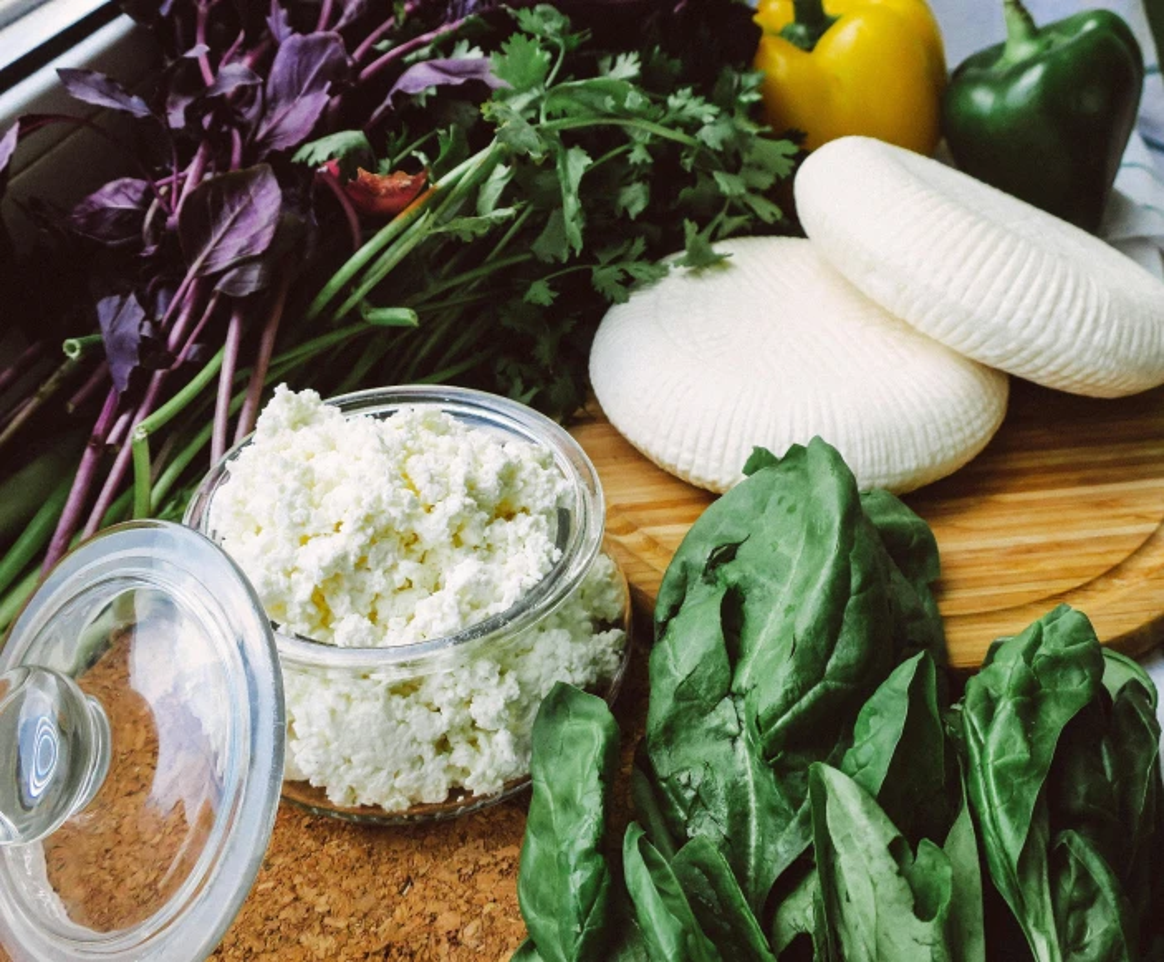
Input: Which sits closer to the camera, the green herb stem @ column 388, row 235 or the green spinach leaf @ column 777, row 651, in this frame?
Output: the green spinach leaf
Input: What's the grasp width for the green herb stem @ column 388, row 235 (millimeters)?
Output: 6 mm
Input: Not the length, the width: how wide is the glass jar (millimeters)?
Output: 116 mm
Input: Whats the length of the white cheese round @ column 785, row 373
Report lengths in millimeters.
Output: 137 mm
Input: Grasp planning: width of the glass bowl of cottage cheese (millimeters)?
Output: 113 mm
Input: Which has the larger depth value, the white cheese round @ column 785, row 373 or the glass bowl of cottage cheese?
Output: the white cheese round
